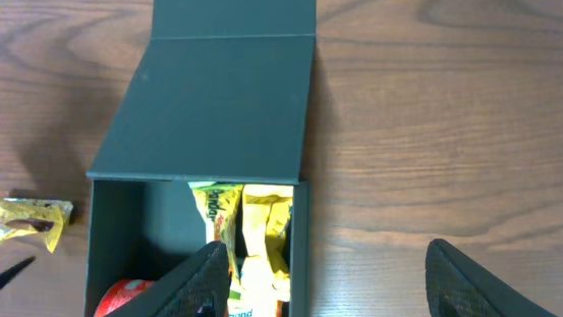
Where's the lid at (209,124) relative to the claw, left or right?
left
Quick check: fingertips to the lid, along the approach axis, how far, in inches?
about 9.1 inches
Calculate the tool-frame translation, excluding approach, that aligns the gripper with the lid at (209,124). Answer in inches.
left: 4.4 inches / down: 1.8 inches
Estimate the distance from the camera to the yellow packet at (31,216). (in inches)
about 14.8 inches
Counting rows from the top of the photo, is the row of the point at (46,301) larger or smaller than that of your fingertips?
larger
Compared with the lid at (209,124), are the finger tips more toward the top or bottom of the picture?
bottom
